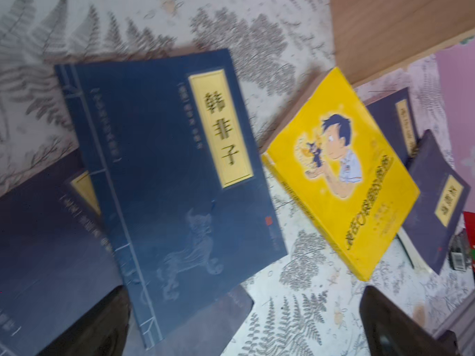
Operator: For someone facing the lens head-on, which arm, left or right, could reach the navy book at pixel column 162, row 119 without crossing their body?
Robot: Right
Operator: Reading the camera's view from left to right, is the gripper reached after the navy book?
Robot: Yes
